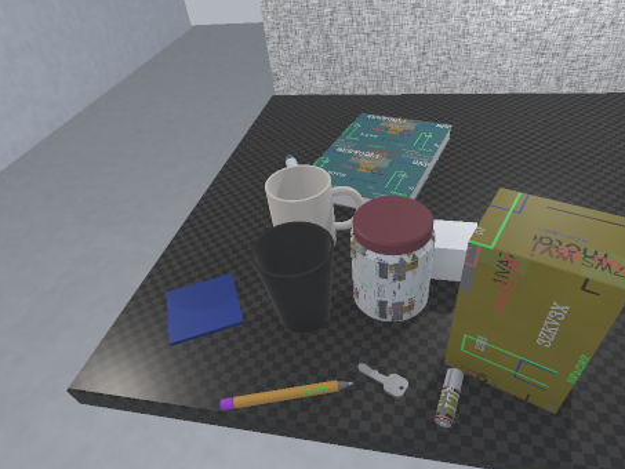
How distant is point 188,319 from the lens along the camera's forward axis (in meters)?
0.44

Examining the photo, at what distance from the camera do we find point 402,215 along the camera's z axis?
1.230 feet

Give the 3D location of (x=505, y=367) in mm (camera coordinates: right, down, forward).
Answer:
(159, 110, 326)

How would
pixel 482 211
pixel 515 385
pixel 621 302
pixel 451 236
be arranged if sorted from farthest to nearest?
1. pixel 482 211
2. pixel 451 236
3. pixel 515 385
4. pixel 621 302

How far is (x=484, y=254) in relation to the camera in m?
0.27

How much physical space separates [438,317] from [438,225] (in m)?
0.10

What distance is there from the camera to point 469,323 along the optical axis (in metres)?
0.32

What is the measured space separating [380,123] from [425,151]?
119 millimetres

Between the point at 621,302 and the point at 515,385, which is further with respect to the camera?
the point at 515,385

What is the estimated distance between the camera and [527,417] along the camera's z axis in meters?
0.33

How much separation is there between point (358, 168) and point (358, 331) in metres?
0.27

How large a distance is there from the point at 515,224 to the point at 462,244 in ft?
0.47

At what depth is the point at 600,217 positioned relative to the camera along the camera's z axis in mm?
279

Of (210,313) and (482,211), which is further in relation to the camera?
(482,211)

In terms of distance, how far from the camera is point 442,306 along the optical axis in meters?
0.42

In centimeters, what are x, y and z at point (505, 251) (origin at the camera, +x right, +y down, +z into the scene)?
(12.7, 1.2, 26.4)

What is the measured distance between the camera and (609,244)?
0.847 ft
